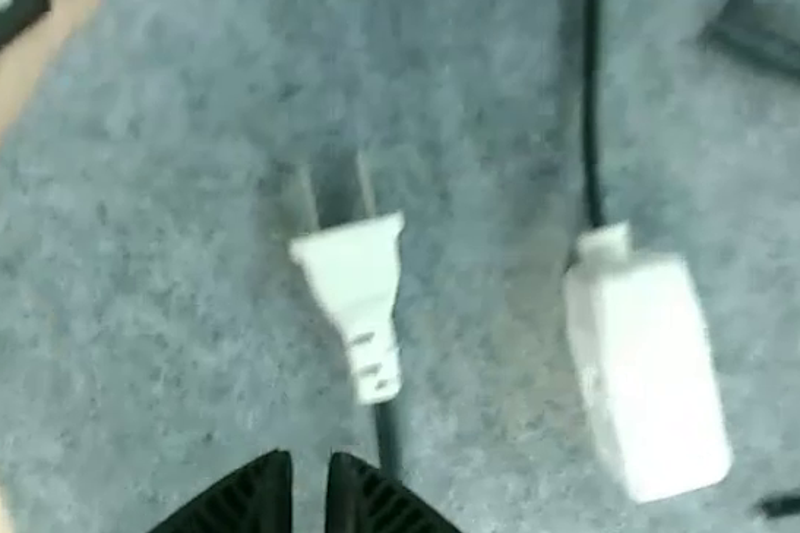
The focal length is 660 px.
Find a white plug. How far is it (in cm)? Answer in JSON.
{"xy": [635, 325], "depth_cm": 12.9}
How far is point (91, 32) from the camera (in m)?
0.128
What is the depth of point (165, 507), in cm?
16.0
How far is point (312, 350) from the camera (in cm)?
15.2
